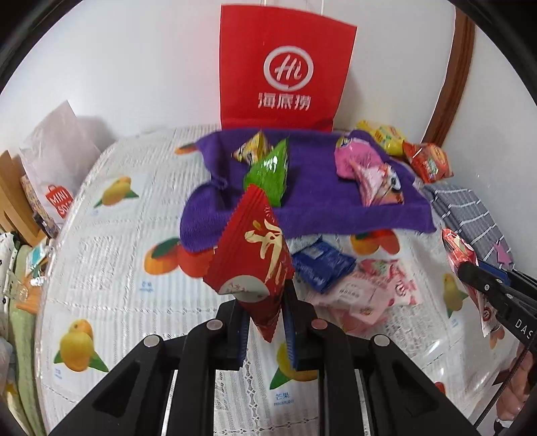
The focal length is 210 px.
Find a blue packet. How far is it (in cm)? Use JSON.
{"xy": [319, 264], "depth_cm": 19.2}
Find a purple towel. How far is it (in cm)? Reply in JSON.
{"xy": [332, 199], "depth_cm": 28.3}
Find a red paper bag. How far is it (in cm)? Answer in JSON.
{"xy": [284, 61], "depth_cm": 24.5}
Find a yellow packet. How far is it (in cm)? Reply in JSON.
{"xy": [386, 135], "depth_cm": 38.0}
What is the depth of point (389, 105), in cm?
43.2
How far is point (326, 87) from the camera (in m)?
0.290
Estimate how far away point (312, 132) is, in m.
0.350
